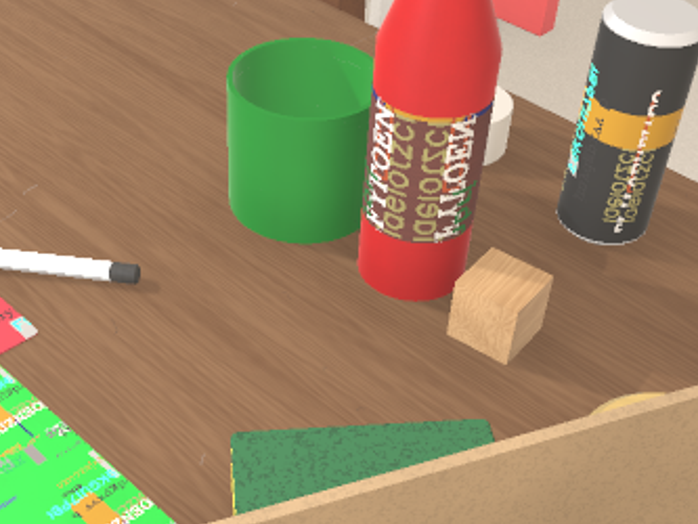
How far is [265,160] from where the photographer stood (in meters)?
0.602

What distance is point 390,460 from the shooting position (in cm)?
46.6

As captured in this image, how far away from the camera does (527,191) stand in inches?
26.91

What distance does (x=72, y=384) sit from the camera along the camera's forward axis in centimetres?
53.7

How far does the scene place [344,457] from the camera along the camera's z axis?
466mm

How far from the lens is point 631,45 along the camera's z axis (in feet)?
1.857

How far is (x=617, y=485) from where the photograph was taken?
0.332m

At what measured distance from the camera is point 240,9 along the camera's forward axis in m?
0.844
